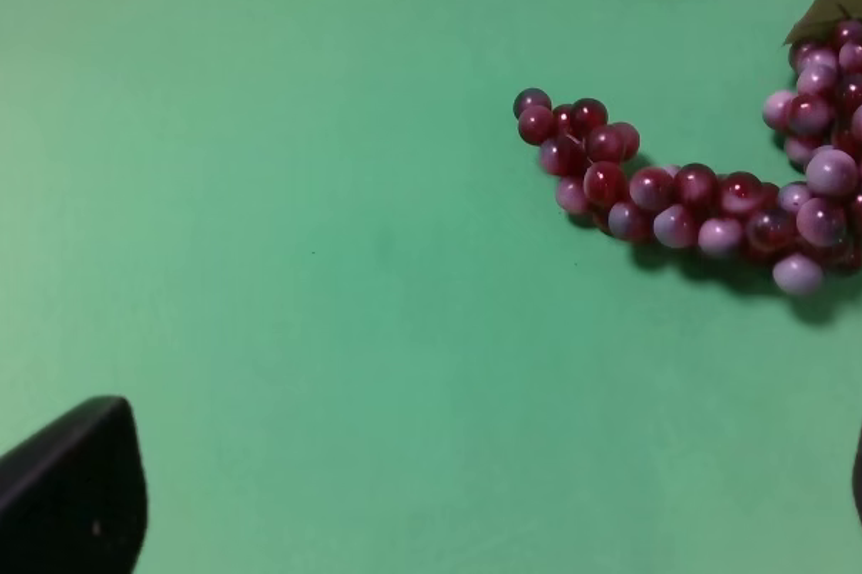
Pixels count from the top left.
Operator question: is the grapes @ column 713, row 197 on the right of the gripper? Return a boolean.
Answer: True
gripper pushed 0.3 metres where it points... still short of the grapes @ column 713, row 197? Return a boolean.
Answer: False
